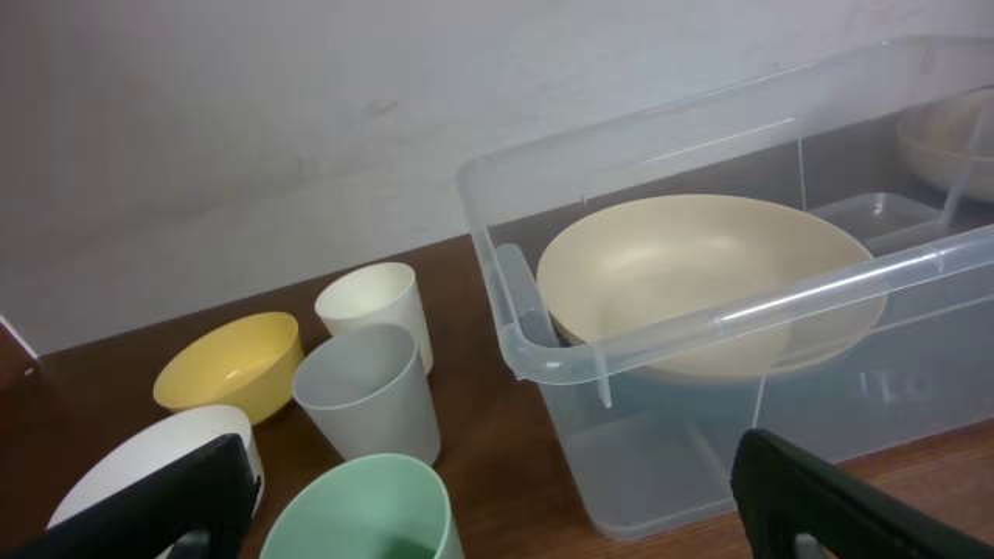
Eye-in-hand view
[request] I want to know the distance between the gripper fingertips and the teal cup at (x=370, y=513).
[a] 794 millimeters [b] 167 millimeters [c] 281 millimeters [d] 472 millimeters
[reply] [b]
